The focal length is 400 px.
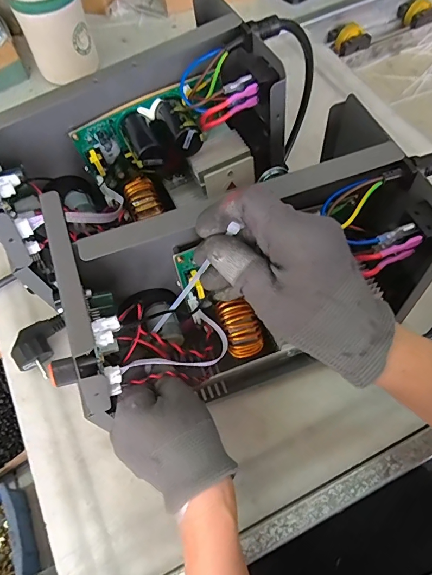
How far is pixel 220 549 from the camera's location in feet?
0.79

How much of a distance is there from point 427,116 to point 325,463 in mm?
601

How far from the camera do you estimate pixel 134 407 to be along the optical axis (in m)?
0.27

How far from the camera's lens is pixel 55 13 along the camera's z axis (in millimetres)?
570

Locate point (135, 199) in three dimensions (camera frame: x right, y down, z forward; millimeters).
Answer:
(-82, -89, 412)

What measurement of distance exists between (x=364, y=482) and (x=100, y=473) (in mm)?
239

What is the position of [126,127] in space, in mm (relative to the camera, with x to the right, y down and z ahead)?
(-83, -148, 380)

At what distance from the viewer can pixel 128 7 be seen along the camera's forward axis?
0.75 meters

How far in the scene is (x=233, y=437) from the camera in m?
0.36

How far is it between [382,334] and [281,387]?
170 mm

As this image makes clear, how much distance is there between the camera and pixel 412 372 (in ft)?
0.77

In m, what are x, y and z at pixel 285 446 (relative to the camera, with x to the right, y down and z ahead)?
(0.065, 0.150, 0.360)

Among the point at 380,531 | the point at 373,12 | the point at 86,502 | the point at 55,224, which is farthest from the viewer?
the point at 373,12

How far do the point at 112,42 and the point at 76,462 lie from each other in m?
0.67

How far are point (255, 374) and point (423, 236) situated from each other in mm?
192

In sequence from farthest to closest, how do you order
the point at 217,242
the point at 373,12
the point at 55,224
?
1. the point at 373,12
2. the point at 55,224
3. the point at 217,242

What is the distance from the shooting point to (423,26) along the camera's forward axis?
0.77 meters

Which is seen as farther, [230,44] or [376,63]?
[376,63]

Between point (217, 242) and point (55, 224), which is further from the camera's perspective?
point (55, 224)

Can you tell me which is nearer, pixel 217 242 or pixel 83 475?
pixel 217 242

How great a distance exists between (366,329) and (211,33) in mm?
291

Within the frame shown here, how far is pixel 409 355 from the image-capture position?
9.16 inches

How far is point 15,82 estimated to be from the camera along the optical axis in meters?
0.65
